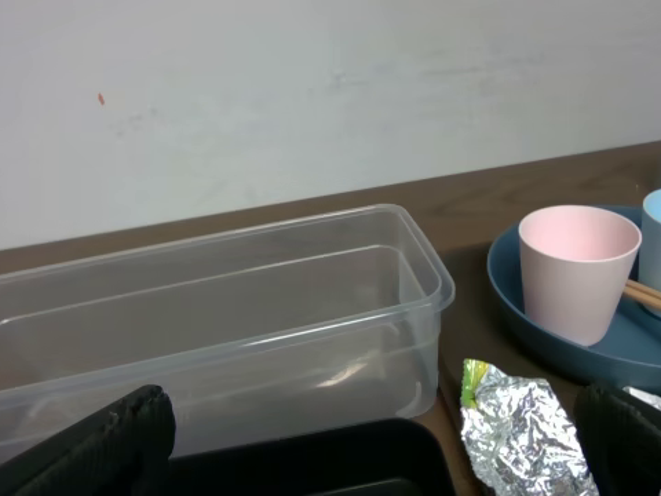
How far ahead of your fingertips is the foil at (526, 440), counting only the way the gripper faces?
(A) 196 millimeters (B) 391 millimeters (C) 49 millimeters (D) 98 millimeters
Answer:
(D)
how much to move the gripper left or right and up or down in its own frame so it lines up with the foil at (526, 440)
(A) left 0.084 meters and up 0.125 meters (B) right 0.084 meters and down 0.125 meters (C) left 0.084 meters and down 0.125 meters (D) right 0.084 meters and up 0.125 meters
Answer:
(B)
